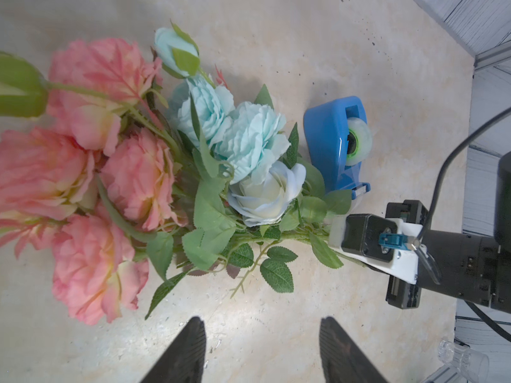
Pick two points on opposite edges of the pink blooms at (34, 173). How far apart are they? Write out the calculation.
Actual size ≈ 4.0 cm
Edge pixels: (33, 129), (35, 217)
Apparent size = √((35 - 33)² + (217 - 129)²) = 88 px
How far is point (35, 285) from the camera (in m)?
0.153
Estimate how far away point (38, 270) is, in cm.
15.3
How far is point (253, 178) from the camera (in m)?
0.150
